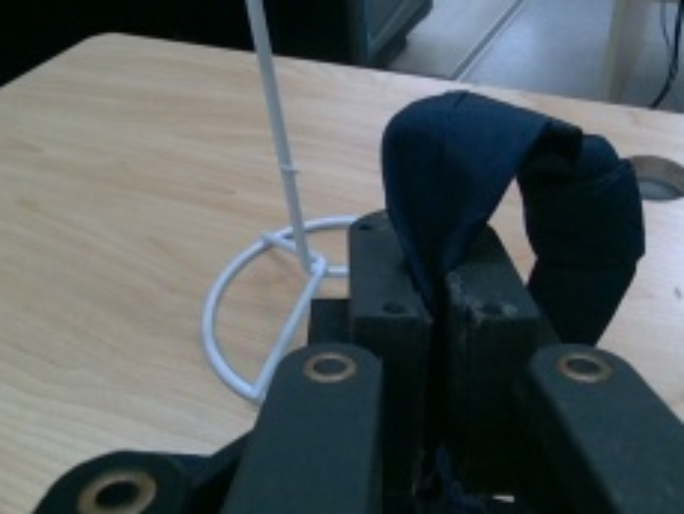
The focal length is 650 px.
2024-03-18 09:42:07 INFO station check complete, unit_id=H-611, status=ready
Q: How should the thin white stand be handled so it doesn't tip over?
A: Gently, keeping its base flat
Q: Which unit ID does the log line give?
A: H-611
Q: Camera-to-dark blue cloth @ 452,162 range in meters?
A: 0.090
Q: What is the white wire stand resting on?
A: A wooden table
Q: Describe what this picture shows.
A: A dark gripper holds a folded strip of dark blue fabric above a light wooden table, with a white wire stand with a round base behind it.
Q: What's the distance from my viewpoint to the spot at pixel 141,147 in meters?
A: 0.488
